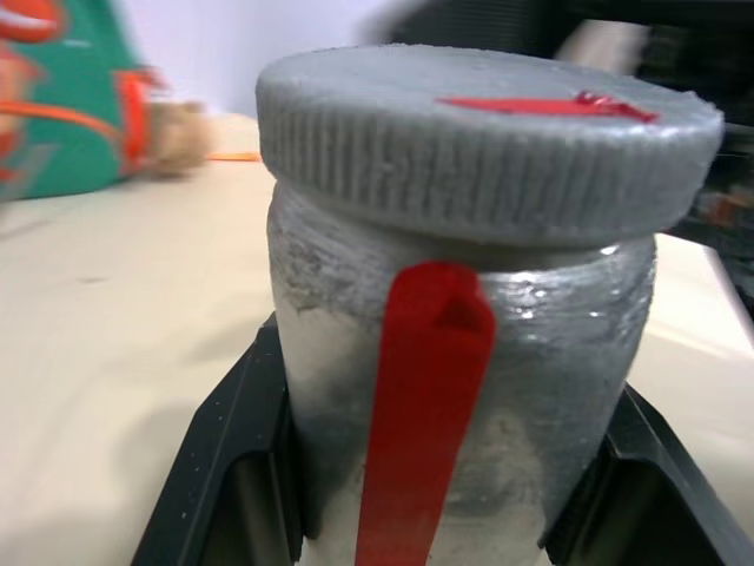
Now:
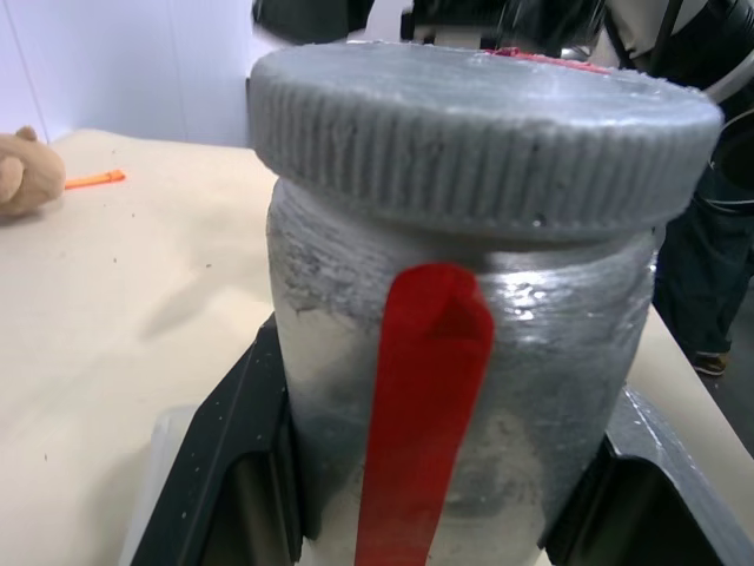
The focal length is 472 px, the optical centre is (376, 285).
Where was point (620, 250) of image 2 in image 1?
moved
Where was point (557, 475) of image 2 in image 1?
on the gripper
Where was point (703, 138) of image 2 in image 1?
on the gripper
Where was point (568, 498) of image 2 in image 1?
on the gripper
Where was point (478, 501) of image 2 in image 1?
on the gripper
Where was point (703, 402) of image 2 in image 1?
out of view
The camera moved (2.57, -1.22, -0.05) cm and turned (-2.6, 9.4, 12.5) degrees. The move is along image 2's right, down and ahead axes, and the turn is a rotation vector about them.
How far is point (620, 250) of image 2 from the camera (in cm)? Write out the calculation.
Same point in image 1: it moved, so can't triangulate
Depth by eye ≈ 5.5 cm
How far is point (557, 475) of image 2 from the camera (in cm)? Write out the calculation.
Same point in image 1: it moves with the camera, so can't triangulate
Depth by eye ≈ 6.0 cm
